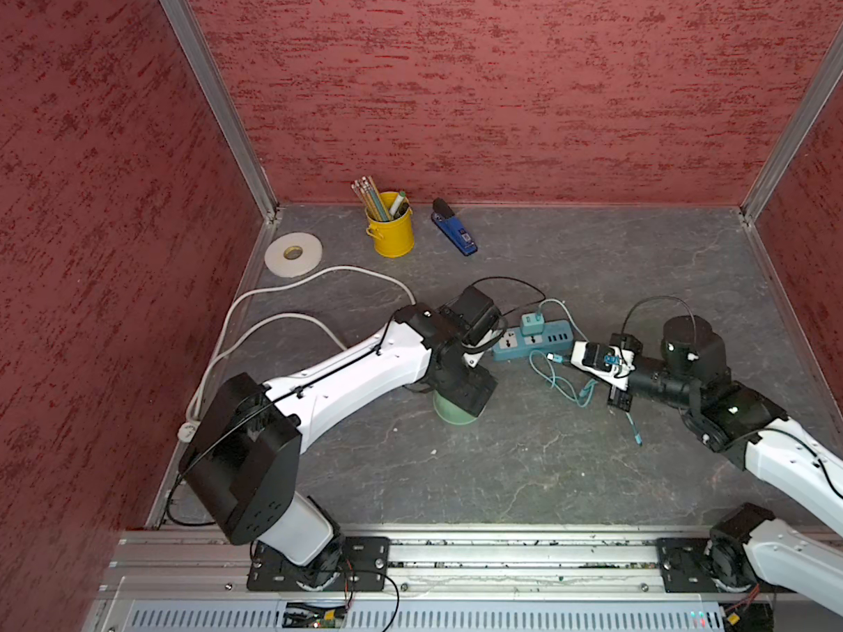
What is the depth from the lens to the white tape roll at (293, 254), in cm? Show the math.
Real span ≈ 13.2 cm
Edge pixels: (264, 254), (322, 254)
Span in pixels = 322 - 264 = 58 px
Focal length ≈ 500 px
Distance = focal length · real span / span in pixels = 500 · 13.2 / 58 = 113.8 cm
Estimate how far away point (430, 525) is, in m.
0.800
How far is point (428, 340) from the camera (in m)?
0.585
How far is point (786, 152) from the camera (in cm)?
111.8
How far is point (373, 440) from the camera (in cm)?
87.6
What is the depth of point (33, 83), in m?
0.621
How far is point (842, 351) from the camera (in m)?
0.958
